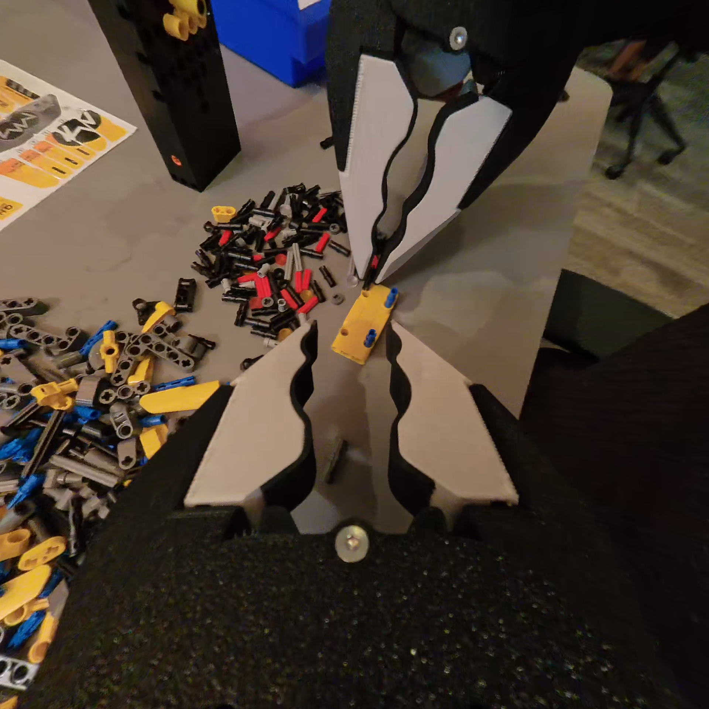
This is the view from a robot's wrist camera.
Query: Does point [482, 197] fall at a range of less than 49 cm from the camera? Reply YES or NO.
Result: YES
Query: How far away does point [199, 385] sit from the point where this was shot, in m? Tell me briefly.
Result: The camera sees point [199, 385] at a depth of 0.163 m.
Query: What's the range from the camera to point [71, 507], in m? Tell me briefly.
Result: The depth of point [71, 507] is 0.133 m.
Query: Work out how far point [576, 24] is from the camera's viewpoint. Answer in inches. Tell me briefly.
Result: Looking through the camera, point [576, 24] is about 3.9 in away.
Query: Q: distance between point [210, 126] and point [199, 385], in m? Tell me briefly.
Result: Point [210, 126] and point [199, 385] sit about 0.176 m from each other.
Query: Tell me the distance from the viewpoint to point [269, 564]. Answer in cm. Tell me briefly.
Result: Relative to the camera, point [269, 564] sits at a depth of 4.9 cm.
